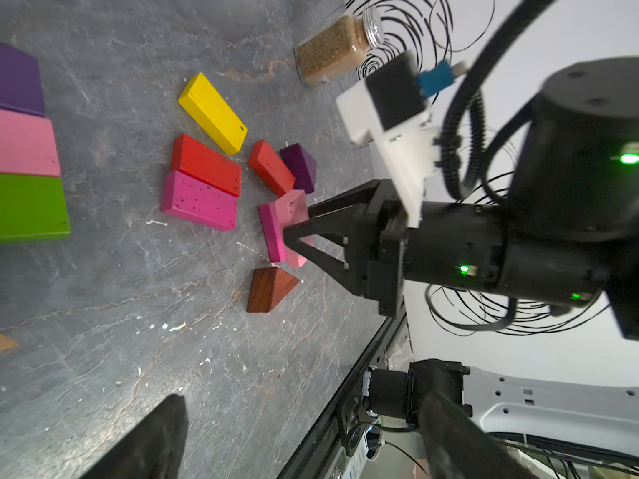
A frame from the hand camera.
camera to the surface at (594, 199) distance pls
Approximately 13.1 cm.
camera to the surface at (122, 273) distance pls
I'd estimate 17.3 cm.
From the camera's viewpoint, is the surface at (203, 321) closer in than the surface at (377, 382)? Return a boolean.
true
